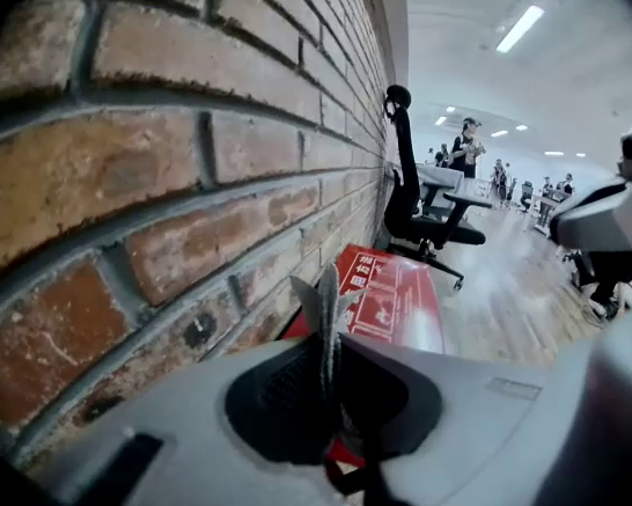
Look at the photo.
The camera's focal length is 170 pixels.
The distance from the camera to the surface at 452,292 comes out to 98 centimetres.
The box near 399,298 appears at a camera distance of 25 centimetres.
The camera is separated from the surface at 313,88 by 17 centimetres.
